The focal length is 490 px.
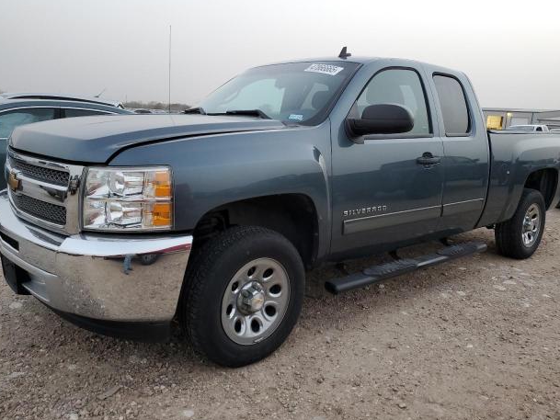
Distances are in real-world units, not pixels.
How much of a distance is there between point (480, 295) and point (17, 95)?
6.39 metres

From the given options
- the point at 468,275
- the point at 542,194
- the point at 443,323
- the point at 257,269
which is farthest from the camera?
the point at 542,194

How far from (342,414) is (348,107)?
1828mm

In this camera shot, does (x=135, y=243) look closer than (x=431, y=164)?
Yes

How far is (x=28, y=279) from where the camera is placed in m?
2.60

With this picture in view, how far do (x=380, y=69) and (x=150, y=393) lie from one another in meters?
2.57

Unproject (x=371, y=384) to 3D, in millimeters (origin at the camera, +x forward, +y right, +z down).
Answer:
(2640, 499, 949)

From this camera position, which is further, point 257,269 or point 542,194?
point 542,194

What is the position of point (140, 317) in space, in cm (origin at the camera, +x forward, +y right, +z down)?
(232, -67, 51)

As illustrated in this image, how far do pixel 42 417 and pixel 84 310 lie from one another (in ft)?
1.72

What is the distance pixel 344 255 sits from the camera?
10.8 ft

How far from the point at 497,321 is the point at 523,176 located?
1769mm

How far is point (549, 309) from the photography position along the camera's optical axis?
381 centimetres

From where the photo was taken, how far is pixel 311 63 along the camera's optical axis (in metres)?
3.61

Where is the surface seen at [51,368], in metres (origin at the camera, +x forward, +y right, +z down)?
(2.66, -1.25, 0.87)

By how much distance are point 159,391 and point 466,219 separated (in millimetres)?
2913

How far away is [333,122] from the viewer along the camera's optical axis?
302 centimetres

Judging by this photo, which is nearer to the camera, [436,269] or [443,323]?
[443,323]

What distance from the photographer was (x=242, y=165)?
8.27 feet

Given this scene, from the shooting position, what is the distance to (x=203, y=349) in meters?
2.54

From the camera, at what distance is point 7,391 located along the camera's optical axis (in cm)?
244

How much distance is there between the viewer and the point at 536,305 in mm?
3878

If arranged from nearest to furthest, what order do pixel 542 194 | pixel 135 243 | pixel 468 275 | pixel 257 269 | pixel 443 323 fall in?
pixel 135 243, pixel 257 269, pixel 443 323, pixel 468 275, pixel 542 194
